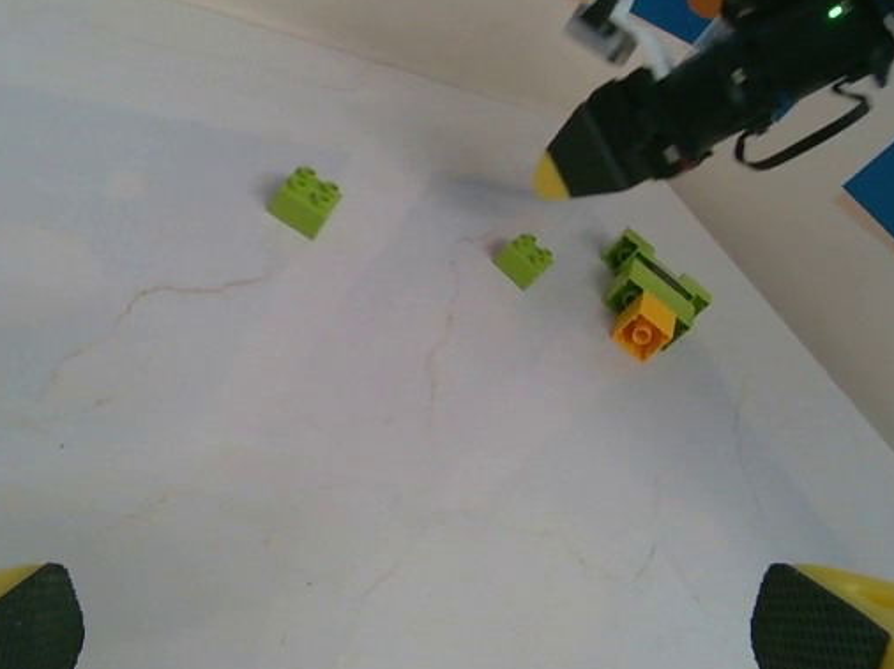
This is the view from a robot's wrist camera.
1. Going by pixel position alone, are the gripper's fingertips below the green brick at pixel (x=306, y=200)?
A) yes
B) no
A
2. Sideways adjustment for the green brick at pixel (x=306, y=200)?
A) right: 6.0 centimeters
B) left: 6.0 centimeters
B
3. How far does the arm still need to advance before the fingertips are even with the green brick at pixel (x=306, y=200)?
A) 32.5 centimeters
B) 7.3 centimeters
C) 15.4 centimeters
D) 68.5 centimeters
A
